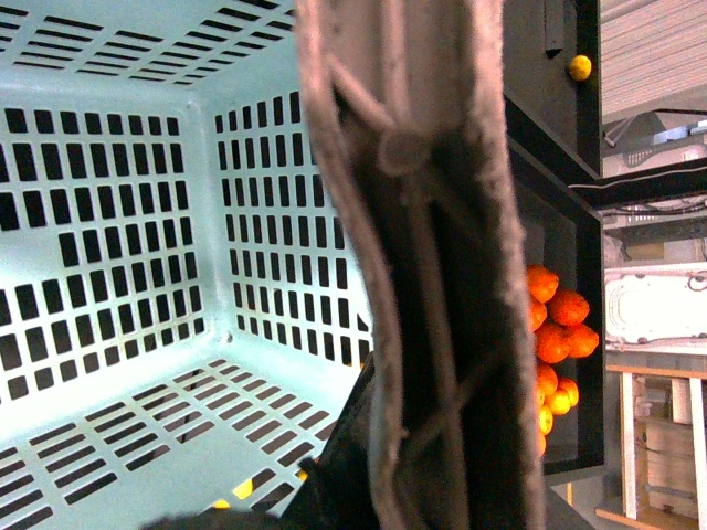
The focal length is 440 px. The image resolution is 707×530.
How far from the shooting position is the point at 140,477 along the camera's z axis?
23.5 centimetres

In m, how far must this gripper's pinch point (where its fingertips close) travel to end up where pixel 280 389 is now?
0.226

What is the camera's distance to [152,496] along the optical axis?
0.734ft

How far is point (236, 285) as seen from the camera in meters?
0.348

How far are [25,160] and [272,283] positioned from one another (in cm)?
16.5

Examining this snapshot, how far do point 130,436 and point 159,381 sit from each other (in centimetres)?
5.8

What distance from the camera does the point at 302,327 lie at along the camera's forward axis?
317mm

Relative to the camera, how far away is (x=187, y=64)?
10.10 inches

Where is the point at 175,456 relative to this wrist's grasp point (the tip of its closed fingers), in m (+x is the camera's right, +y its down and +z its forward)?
(-0.112, 0.087, 0.148)

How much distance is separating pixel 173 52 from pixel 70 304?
0.168m

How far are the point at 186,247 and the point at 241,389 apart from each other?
0.112 metres

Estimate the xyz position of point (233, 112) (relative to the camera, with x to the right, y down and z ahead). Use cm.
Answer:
(-8.2, -11.0, 30.3)

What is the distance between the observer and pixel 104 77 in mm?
262

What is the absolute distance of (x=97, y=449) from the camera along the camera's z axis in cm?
25.3

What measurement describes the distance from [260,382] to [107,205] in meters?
0.157

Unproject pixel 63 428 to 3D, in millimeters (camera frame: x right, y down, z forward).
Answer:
(-179, 98, 270)

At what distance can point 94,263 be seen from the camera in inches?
11.23

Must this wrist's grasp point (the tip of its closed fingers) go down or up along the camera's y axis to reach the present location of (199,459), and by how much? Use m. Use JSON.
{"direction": "down", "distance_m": 0.088}

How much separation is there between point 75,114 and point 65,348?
146 mm

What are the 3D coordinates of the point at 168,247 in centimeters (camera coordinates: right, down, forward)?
(-13.4, -1.7, 32.0)

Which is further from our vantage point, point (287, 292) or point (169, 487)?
point (287, 292)

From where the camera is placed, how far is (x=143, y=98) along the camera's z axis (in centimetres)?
29.0
